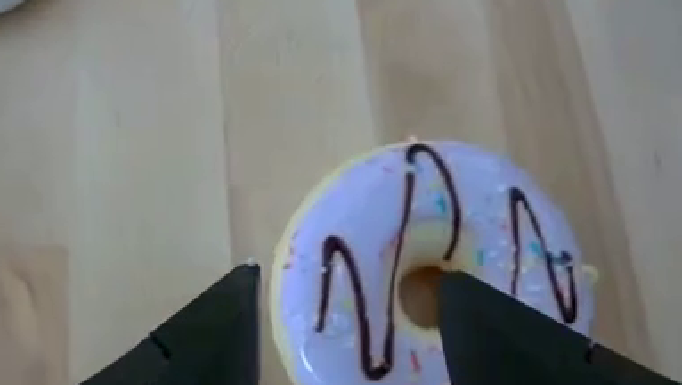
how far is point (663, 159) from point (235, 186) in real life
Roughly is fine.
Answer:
14 centimeters.
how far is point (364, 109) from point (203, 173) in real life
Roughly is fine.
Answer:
5 centimeters.
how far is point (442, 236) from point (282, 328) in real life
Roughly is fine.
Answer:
4 centimeters.
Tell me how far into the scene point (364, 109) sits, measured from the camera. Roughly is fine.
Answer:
18 centimeters.
